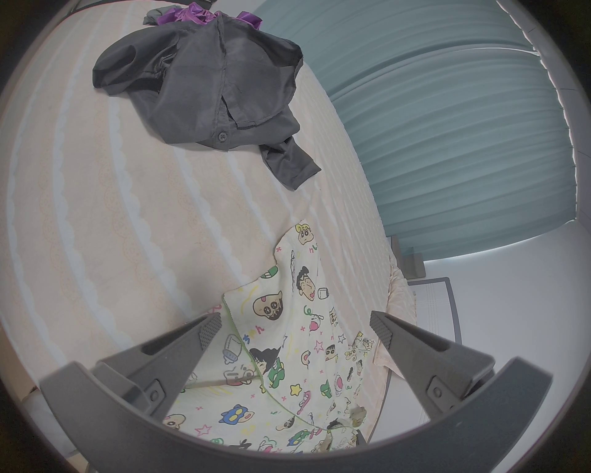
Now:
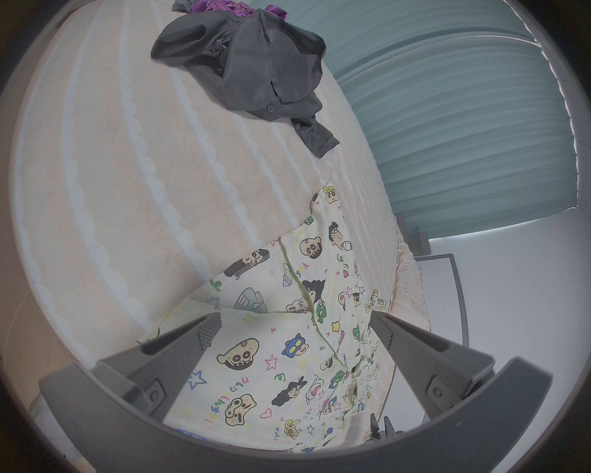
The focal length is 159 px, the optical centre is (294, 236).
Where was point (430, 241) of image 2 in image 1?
[425, 263]
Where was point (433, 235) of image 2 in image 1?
[429, 256]
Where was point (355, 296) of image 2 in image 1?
[330, 348]
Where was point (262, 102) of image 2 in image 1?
[208, 130]
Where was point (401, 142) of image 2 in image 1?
[395, 162]
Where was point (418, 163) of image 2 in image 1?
[413, 183]
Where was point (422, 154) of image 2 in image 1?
[417, 174]
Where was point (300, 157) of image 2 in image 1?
[264, 193]
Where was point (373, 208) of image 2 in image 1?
[362, 237]
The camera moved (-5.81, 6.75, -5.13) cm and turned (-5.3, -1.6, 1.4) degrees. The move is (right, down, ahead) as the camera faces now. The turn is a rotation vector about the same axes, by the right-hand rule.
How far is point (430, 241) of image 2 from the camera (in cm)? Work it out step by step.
Same point in image 1: (425, 263)
Lens distortion: too large to triangulate
Depth by eye ≈ 134.6 cm
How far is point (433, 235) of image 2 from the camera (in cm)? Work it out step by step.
Same point in image 1: (429, 256)
Lens distortion: too large to triangulate
Depth by eye ≈ 136.8 cm
